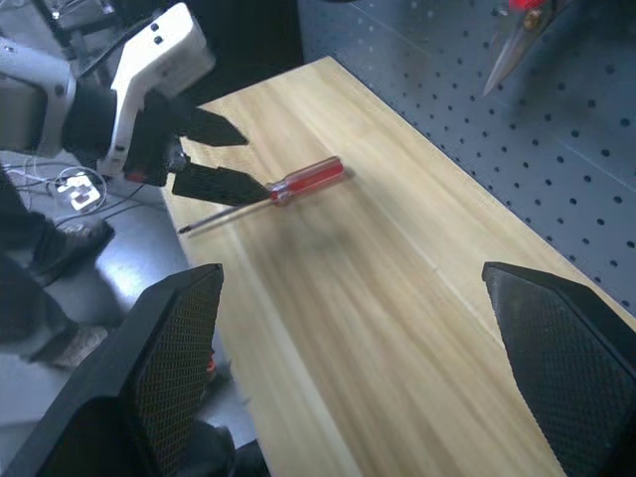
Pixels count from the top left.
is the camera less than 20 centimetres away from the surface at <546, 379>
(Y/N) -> Y
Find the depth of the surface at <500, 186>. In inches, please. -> 15.3
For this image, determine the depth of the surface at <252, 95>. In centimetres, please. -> 56.1
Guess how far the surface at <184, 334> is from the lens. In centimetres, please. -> 7.7
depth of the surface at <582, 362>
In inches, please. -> 2.6
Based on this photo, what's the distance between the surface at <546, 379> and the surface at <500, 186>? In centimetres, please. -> 35.0
